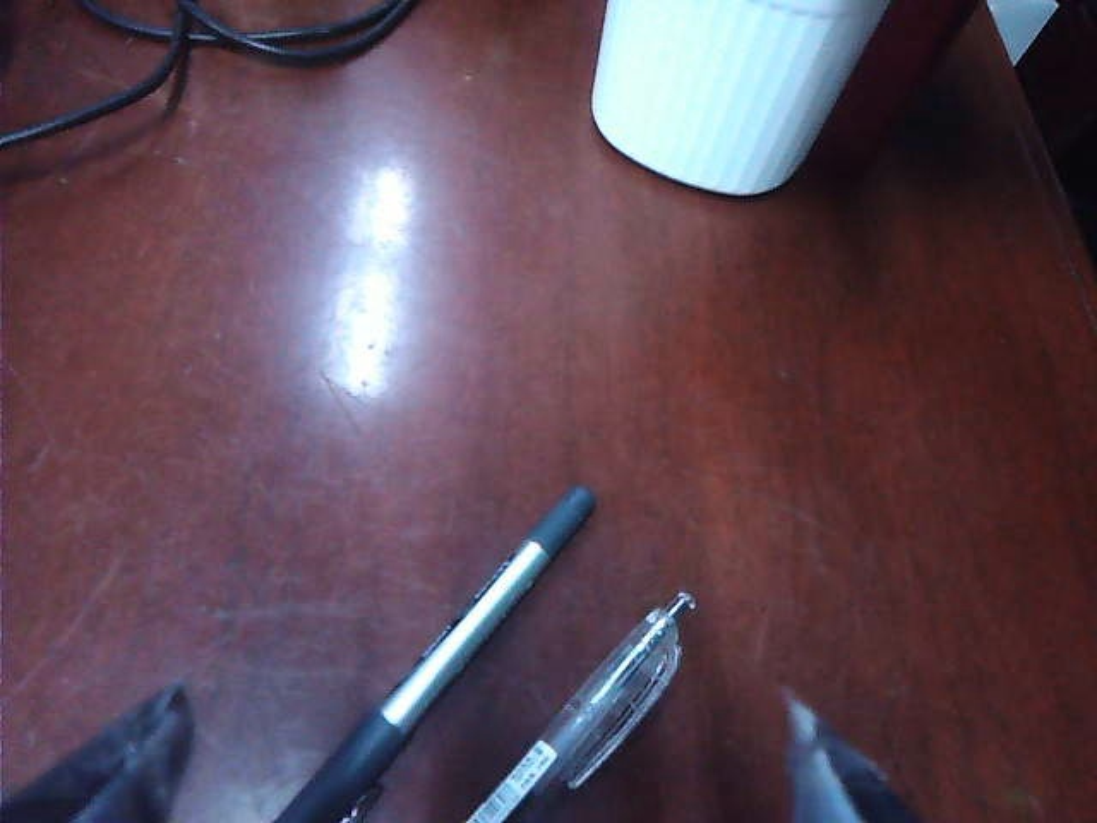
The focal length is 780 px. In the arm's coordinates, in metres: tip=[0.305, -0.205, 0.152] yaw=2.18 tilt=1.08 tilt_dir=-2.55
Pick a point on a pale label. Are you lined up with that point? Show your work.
Pale label: at (516, 782)
Where the gripper would land if it went straight down: (498, 819)
Error right in the image ≈ 0.004 m
Error up in the image ≈ 0.008 m
Image right, in the arm's axes = (cos(yaw), sin(yaw)) = (cos(2.18), sin(2.18)) = (-0.572, 0.820)
Image up, in the arm's axes = (-sin(yaw), cos(yaw)) = (-0.820, -0.572)
Move = error right × image right + error up × image up = 0.004 × (-0.572, 0.820) + 0.008 × (-0.820, -0.572) = (-0.009, -0.001) m
Goal = tip + move = (0.305, -0.205) + (-0.009, -0.001) = (0.296, -0.206) m
Distance to move = √((-0.009)² + (-0.001)²) = 0.009 m
Lined up (within 0.02 m)? 0.009 < 0.02, so yes
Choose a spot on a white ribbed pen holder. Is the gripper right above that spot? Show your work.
White ribbed pen holder: at (731, 95)
Where the gripper would land if it went straight down: (498, 819)
Error right in the image ≈ 0.063 m
Error up in the image ≈ 0.209 m
Image right, in the arm's axes = (cos(yaw), sin(yaw)) = (cos(2.18), sin(2.18)) = (-0.572, 0.820)
Image up, in the arm's axes = (-sin(yaw), cos(yaw)) = (-0.820, -0.572)
Move = error right × image right + error up × image up = 0.063 × (-0.572, 0.820) + 0.209 × (-0.820, -0.572) = (-0.207, -0.068) m
Goal = tip + move = (0.305, -0.205) + (-0.207, -0.068) = (0.098, -0.273) m
Distance to move = √((-0.207)² + (-0.068)²) = 0.218 m
Lined up (within 0.02 m)? 0.218 ≥ 0.02, so no
